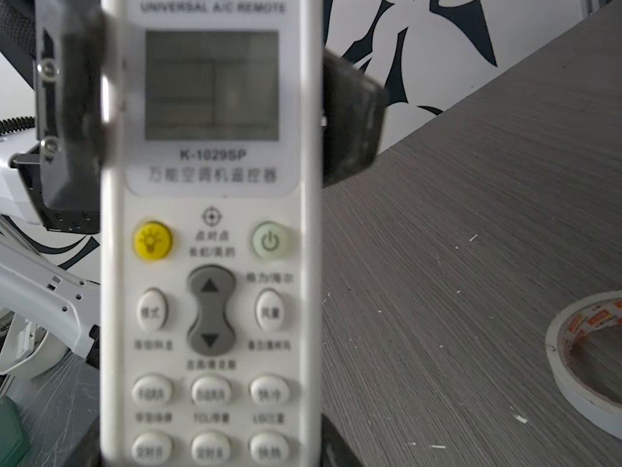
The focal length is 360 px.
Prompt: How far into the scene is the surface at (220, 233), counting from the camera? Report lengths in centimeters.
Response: ~7.1 cm

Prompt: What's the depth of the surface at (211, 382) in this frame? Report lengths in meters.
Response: ~0.070 m

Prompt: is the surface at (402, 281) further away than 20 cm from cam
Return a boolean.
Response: True

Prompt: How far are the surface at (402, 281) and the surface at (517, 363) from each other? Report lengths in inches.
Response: ~4.9 in

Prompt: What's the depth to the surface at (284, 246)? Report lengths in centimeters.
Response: ~7.5 cm

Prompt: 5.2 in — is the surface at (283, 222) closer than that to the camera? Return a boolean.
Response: True

